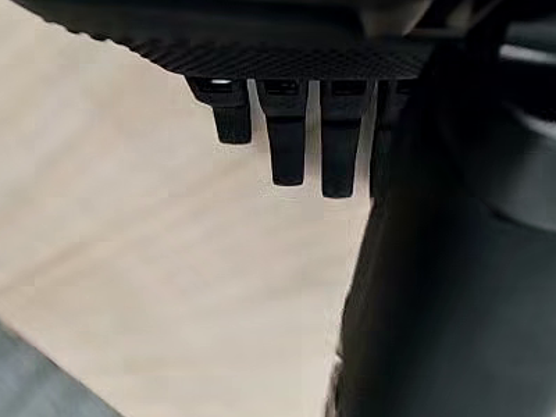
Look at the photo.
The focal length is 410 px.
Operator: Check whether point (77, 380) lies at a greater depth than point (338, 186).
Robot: yes
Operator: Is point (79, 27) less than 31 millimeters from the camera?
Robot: no
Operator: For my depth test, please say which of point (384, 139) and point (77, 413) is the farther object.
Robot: point (77, 413)
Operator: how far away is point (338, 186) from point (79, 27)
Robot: around 110 millimeters
